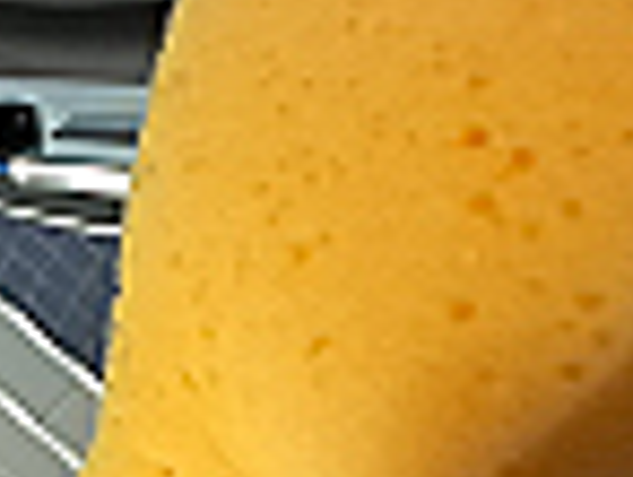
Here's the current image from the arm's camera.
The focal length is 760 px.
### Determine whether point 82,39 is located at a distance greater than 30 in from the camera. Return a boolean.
false

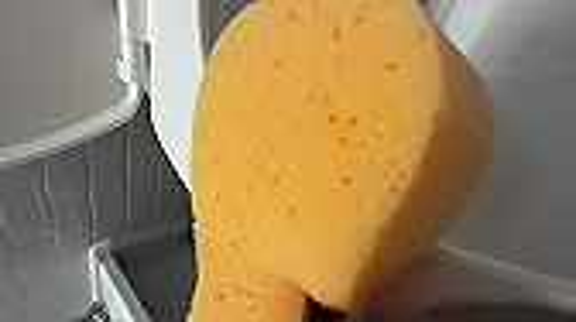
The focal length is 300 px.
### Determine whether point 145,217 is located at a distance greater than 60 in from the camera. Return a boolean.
false

